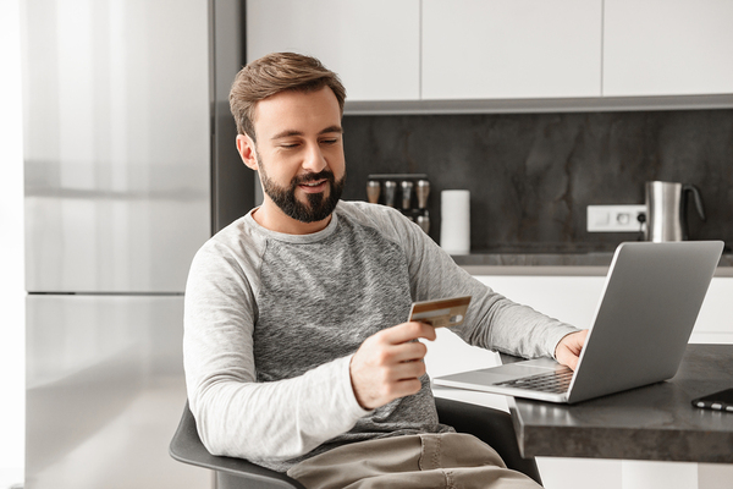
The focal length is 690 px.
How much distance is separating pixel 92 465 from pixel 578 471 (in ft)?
5.55

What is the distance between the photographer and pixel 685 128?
293 centimetres

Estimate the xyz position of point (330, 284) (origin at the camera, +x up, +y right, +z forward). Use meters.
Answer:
(-0.07, -0.07, 1.24)

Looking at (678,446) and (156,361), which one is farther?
(156,361)

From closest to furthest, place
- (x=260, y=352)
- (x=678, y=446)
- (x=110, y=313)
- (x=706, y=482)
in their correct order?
(x=678, y=446), (x=260, y=352), (x=706, y=482), (x=110, y=313)

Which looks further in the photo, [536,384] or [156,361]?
[156,361]

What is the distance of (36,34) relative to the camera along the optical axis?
2.40 meters

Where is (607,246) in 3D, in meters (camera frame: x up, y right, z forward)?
(-0.01, 1.05, 3.00)

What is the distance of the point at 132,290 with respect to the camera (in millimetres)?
2391

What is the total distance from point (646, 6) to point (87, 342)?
2.36 meters

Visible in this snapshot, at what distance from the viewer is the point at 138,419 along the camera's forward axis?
2.40 metres

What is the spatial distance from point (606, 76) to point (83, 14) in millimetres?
1902

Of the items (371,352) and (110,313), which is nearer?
(371,352)

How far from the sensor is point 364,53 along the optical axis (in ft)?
8.66

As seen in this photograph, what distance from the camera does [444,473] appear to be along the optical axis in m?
1.04

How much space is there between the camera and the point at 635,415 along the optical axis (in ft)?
2.57

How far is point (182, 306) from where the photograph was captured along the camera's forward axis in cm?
237

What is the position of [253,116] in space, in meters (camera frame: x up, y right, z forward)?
(0.23, -0.21, 1.26)

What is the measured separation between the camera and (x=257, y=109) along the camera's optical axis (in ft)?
4.10

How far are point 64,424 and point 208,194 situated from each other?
3.13 ft

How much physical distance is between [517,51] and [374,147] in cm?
79

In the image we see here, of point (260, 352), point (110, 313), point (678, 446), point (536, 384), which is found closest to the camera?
point (678, 446)

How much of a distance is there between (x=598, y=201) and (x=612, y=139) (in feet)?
0.89
